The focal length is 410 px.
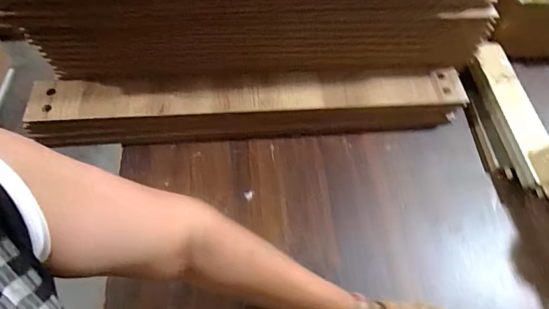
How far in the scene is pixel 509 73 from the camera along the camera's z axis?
0.70m

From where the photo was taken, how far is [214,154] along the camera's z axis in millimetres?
644

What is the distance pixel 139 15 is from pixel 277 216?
0.34 m

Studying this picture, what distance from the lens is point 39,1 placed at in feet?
1.73

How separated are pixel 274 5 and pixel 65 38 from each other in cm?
29.6

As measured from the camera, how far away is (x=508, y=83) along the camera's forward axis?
0.69m

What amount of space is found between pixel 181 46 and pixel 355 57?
269 millimetres

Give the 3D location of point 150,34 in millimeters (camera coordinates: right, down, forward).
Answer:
(-176, -170, 587)

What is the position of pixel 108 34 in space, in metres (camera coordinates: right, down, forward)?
(-0.234, -0.170, 0.583)

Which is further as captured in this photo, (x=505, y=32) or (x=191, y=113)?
(x=505, y=32)

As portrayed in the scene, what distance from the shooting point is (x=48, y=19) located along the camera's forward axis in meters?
0.55

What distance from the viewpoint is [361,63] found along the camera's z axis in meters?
0.66

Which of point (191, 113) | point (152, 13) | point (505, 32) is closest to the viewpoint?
point (152, 13)

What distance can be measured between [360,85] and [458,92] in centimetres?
15.4

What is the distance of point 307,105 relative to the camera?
62.6 cm

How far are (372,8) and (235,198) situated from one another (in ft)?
1.09

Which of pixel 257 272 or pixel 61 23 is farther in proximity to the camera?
pixel 61 23

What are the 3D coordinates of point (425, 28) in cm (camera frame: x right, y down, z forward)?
(22.0, -18.3, 60.1)

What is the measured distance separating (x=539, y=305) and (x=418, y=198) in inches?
7.83

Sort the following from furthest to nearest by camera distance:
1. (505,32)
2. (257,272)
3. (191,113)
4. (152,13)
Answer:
(505,32) > (191,113) > (152,13) > (257,272)

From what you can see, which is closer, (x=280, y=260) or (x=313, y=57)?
(x=280, y=260)

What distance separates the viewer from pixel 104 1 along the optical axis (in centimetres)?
54.9

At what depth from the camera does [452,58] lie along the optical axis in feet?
2.12
